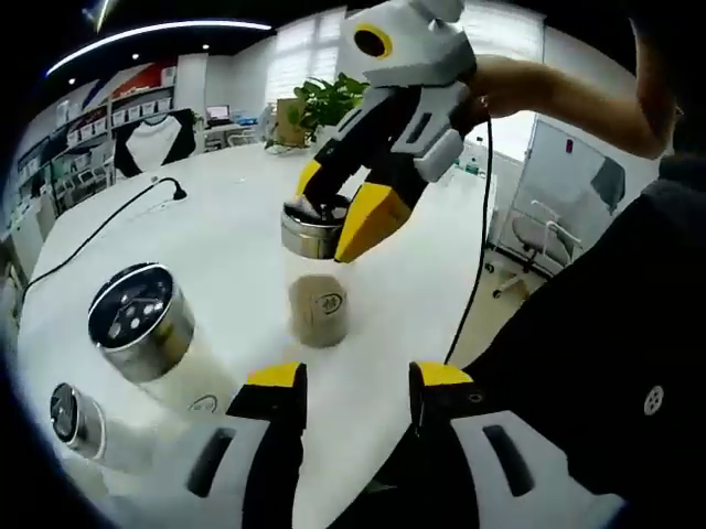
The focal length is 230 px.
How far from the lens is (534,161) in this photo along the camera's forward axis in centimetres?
141.2

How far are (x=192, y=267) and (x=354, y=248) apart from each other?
0.25 meters

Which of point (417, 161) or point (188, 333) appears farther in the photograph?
point (417, 161)

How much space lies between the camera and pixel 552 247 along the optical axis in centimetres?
119.4

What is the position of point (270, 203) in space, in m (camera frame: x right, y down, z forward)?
(-0.178, -0.117, 0.425)

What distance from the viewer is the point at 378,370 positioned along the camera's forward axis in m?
0.18

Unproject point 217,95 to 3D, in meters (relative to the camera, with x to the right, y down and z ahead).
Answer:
(-2.990, -3.495, 3.202)

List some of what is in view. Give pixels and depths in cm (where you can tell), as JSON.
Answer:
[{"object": "bottle", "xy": [317, 276], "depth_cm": 14.8}, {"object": "black cable", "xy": [103, 224]}, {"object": "white table", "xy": [210, 248], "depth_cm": 28.2}, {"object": "potted plant", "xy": [320, 105], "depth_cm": 74.7}]

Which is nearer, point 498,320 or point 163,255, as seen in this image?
point 163,255

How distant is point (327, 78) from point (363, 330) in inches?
130.61

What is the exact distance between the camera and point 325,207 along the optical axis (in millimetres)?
146

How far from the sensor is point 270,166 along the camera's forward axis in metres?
0.65

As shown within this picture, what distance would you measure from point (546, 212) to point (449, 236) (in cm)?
182.3

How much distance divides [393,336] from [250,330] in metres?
0.14

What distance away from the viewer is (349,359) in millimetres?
190

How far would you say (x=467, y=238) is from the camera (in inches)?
16.69

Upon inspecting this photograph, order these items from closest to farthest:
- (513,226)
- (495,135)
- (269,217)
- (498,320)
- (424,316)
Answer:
(424,316)
(269,217)
(498,320)
(513,226)
(495,135)

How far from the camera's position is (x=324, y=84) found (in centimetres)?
73.8
